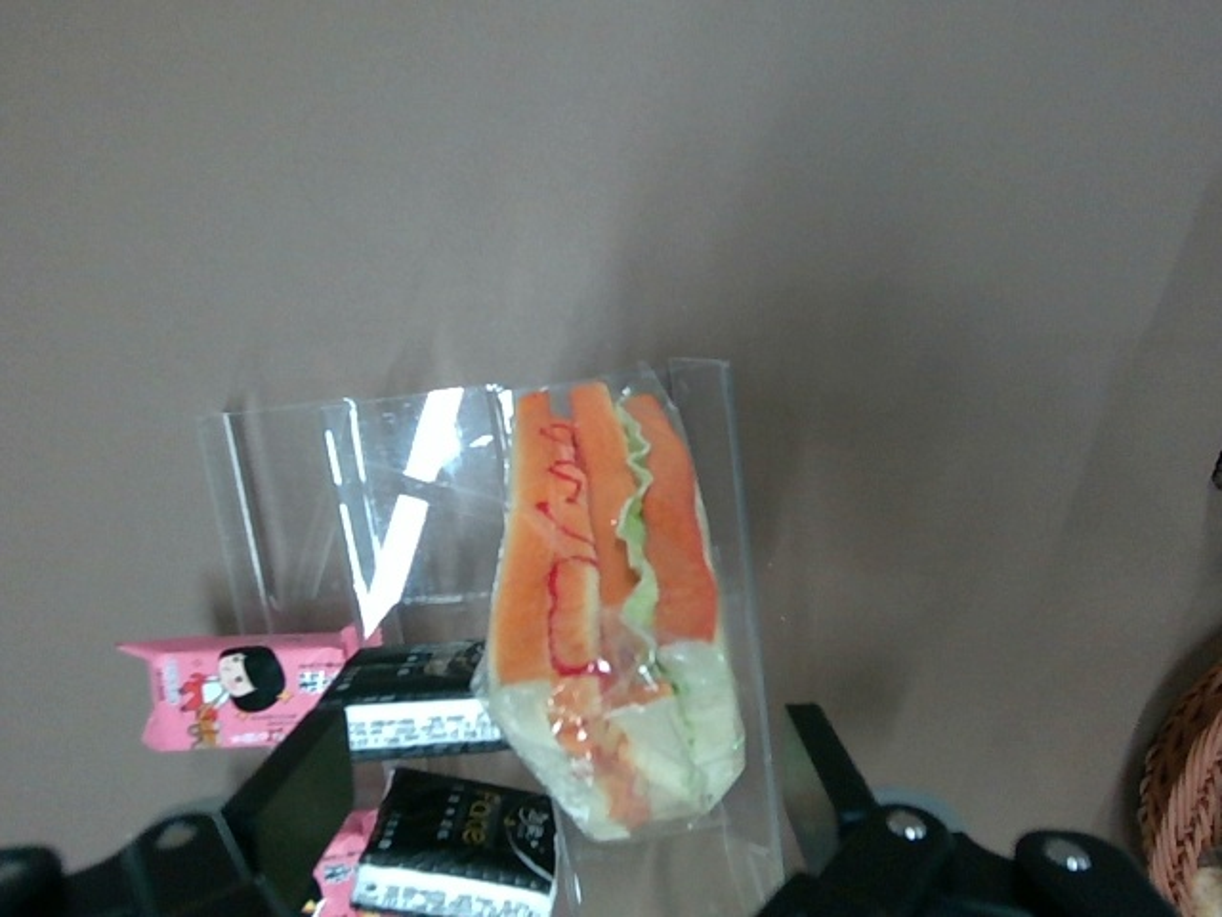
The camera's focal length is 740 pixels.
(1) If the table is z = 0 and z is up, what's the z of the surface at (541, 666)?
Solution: Its height is 249 mm.
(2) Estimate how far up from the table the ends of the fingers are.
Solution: I'd estimate 242 mm.
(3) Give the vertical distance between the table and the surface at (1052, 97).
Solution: Its height is 0 mm.
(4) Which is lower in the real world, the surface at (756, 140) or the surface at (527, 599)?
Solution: It's the surface at (756, 140).
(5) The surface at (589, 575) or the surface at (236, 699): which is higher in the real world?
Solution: The surface at (589, 575) is higher.
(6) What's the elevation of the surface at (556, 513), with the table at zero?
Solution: It's 209 mm up.
